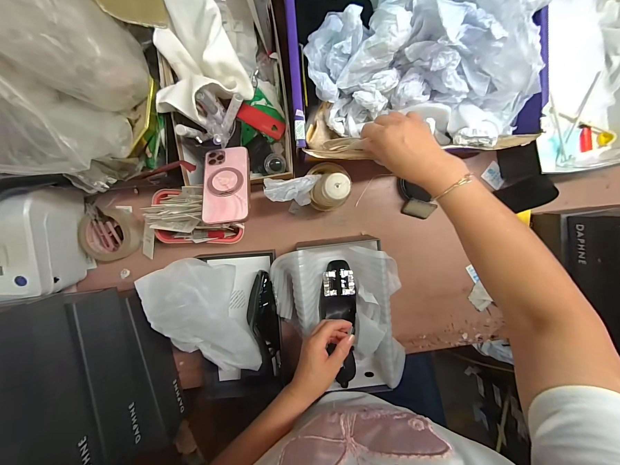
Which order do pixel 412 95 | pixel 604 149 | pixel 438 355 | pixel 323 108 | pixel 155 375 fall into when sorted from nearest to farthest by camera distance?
pixel 412 95
pixel 323 108
pixel 155 375
pixel 604 149
pixel 438 355

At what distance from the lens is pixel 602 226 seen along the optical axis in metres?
0.437

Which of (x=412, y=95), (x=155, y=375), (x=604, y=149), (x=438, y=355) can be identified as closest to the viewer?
(x=412, y=95)

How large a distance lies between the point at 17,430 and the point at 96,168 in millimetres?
339

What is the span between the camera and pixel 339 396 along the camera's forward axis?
1.612 feet

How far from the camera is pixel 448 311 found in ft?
2.001

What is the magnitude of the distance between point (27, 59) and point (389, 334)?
650 mm

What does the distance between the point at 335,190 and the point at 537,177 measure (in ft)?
1.304

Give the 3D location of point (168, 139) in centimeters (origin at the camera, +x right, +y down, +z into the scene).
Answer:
(-23.2, -15.3, 44.3)

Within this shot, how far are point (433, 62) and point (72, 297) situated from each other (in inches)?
23.88

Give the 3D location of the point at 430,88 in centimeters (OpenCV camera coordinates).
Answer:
(19.2, -22.9, 43.0)

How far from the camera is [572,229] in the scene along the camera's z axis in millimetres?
497

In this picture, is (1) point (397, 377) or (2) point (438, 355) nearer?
(1) point (397, 377)

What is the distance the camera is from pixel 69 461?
0.352m

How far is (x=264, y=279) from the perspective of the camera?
20.87 inches

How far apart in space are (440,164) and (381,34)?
0.620ft

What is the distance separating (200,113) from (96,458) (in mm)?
546

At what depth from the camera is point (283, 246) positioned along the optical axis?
0.582 meters

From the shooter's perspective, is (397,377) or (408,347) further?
(408,347)

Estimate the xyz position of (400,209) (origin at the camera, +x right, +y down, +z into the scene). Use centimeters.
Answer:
(19.5, -4.9, 58.1)

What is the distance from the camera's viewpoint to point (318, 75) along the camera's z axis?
0.396 meters

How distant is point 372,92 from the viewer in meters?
0.406

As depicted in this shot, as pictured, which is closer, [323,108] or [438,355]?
[323,108]
